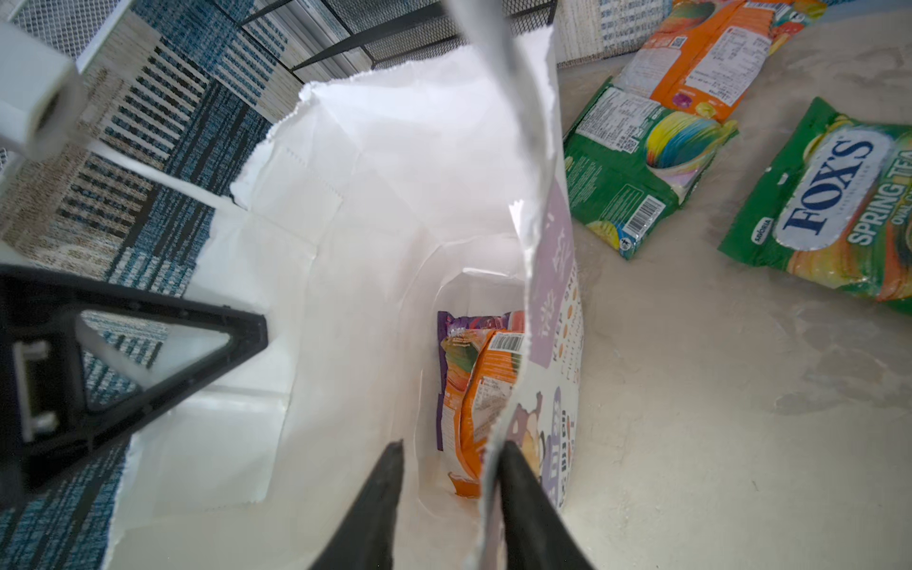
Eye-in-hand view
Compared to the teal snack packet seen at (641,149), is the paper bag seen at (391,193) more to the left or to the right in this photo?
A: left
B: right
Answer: A: left
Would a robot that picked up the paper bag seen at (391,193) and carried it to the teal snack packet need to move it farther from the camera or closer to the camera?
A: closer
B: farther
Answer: B: farther
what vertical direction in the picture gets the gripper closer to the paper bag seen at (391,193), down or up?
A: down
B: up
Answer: B: up
